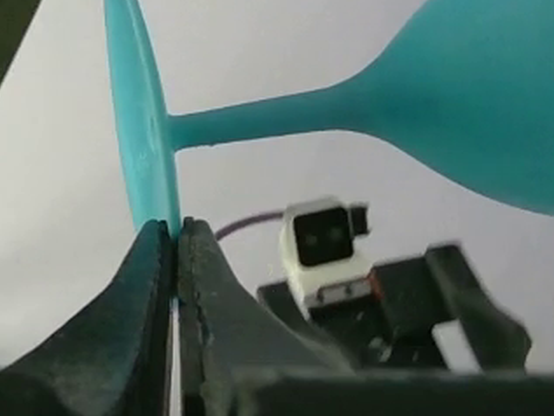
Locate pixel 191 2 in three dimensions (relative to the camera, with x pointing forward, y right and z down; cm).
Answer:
(89.2, -10.5, -24.9)

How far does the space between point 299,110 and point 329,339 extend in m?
0.357

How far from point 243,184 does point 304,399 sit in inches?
35.38

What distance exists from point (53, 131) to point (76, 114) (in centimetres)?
3.9

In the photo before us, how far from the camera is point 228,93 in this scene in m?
0.909

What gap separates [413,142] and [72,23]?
81.9 centimetres

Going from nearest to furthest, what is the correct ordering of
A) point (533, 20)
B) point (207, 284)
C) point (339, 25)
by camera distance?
point (207, 284)
point (533, 20)
point (339, 25)

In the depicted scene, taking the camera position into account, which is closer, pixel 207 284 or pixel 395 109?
pixel 207 284

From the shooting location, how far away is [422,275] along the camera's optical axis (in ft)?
1.713

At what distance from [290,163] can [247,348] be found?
840 millimetres

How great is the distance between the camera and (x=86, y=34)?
0.913 metres

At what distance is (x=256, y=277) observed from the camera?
0.946 m

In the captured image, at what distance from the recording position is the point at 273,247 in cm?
93.7

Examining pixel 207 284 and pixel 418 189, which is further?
pixel 418 189

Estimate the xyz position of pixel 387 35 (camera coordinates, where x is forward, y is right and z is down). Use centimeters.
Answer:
(87.7, 12.4, -19.9)

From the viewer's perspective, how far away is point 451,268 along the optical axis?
1.679 feet

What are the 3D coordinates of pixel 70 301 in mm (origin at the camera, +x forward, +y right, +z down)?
(980, -272, 122)

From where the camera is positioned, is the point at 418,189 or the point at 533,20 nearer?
the point at 533,20

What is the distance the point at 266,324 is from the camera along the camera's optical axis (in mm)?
90

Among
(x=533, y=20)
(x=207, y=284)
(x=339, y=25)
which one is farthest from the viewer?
(x=339, y=25)

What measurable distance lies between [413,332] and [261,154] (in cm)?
45.7

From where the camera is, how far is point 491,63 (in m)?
0.167

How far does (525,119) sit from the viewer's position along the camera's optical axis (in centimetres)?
16.7
